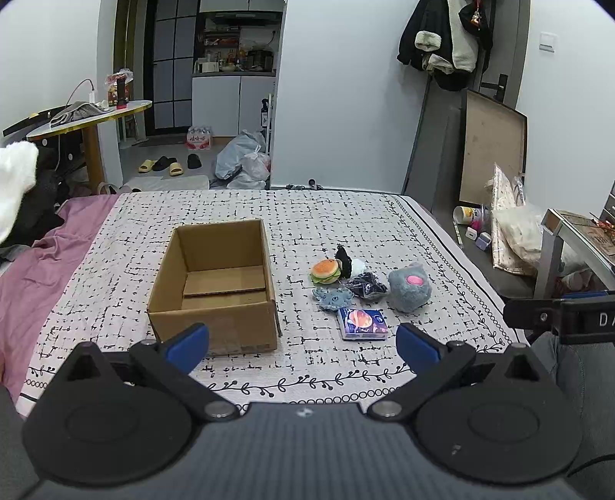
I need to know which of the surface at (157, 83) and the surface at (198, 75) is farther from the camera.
surface at (157, 83)

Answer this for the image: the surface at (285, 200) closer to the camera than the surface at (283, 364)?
nope

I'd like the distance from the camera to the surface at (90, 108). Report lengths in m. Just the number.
0.695

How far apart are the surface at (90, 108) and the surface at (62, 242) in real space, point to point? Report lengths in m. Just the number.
0.538

